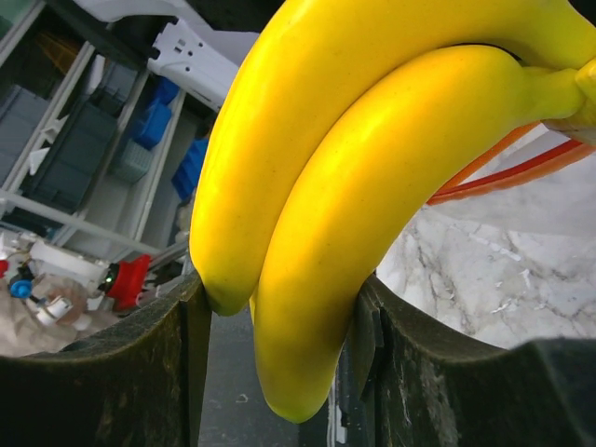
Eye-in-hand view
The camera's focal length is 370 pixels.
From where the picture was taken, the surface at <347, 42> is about 0.09 m away.
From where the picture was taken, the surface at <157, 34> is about 0.42 m away.
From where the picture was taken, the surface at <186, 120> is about 2.84 m away.
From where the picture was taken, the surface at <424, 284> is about 0.43 m away.
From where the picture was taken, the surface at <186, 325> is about 0.10 m away.
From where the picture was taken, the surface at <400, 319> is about 0.09 m away.
